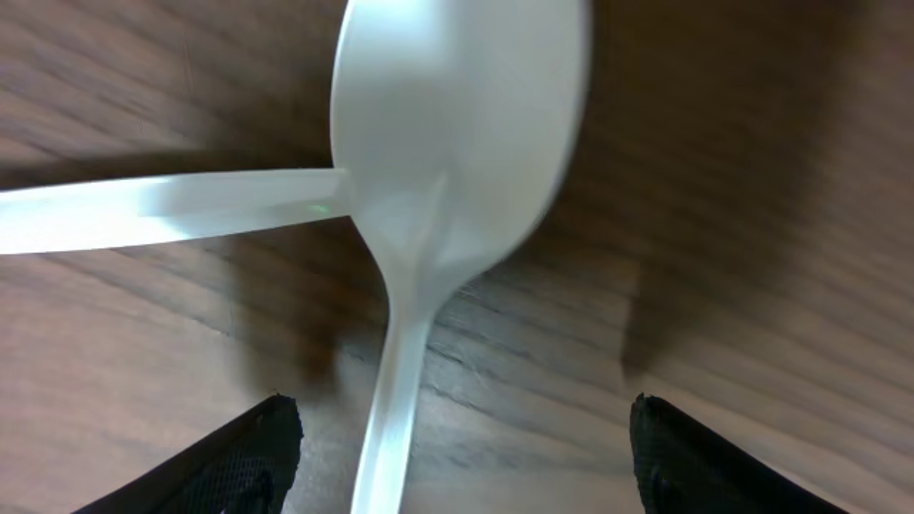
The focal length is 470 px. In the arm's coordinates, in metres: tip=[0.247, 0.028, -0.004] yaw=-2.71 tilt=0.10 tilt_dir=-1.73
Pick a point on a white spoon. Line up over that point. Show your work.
White spoon: pixel (461, 70)
Going straight down, the gripper lands at: (453, 393)
Error right in the image: about 0.001 m
Error up in the image: about 0.068 m
Image right, in the arm's axes = (cos(yaw), sin(yaw)) = (cos(-2.71), sin(-2.71)) = (-0.908, -0.418)
Image up, in the arm's axes = (-sin(yaw), cos(yaw)) = (0.418, -0.908)
Move = error right * image right + error up * image up = 0.001 * (-0.908, -0.418) + 0.068 * (0.418, -0.908) = (0.028, -0.062) m
Goal = tip + move = (0.247, 0.028) + (0.028, -0.062) = (0.275, -0.034) m
Length of the move = sqrt(0.028^2 + (-0.062)^2) = 0.068 m
Already lined up (within 0.02 m)? 0.068 >= 0.02, so no
